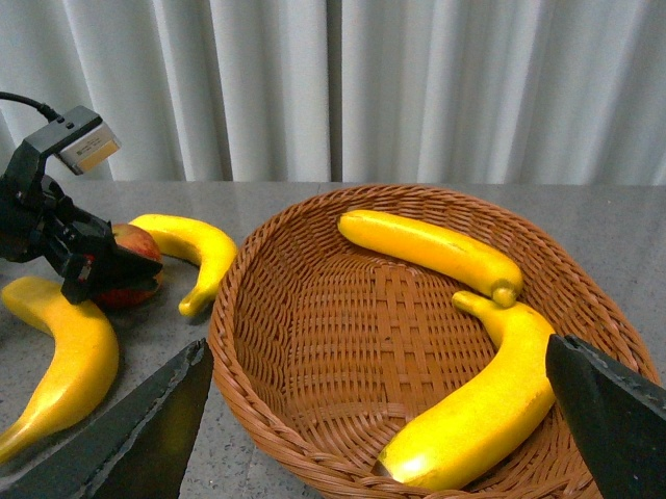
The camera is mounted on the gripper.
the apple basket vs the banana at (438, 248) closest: the apple basket
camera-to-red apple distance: 14 in
